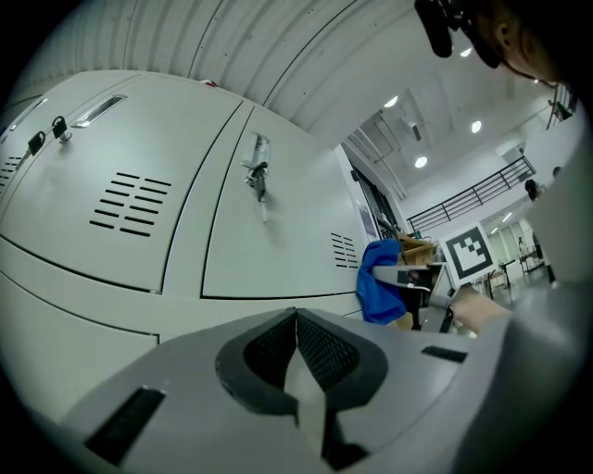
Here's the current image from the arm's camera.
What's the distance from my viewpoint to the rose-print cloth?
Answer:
This image doesn't seem to have a rose-print cloth in it.
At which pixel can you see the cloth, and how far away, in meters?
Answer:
(377, 285), 0.218 metres
